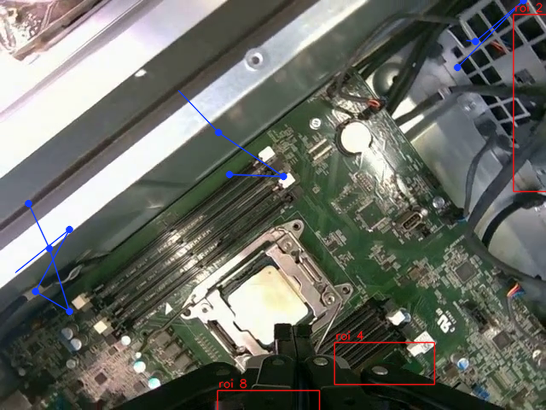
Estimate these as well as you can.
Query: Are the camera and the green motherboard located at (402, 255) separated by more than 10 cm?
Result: yes
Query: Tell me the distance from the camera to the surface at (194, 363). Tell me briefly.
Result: Around 22.8 cm.
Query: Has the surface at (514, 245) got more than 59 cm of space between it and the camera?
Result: no
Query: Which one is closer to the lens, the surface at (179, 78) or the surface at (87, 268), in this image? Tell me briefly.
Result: The surface at (179, 78) is nearer.
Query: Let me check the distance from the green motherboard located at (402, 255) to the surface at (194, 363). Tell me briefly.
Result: It comes to 16.0 cm.
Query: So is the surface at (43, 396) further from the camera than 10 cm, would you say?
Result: yes
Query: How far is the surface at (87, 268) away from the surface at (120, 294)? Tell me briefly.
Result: I'd say 2.7 cm.
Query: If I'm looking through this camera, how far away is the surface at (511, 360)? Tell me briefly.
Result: It's 24.2 cm away.
